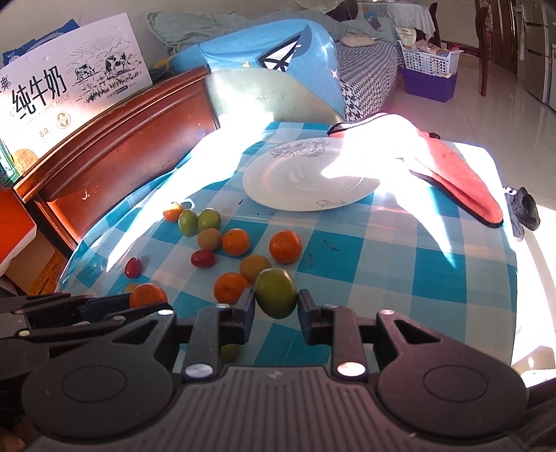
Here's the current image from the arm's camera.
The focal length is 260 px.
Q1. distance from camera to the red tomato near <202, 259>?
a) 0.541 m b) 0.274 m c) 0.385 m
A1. b) 0.274 m

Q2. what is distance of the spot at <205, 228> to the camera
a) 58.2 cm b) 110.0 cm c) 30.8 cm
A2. c) 30.8 cm

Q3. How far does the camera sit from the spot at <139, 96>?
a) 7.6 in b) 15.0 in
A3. b) 15.0 in

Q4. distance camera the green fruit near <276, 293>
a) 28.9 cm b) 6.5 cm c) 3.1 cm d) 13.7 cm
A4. d) 13.7 cm

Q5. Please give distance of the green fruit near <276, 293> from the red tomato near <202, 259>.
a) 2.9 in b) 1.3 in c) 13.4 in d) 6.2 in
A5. d) 6.2 in

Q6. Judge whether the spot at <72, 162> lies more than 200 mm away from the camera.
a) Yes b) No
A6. a) Yes

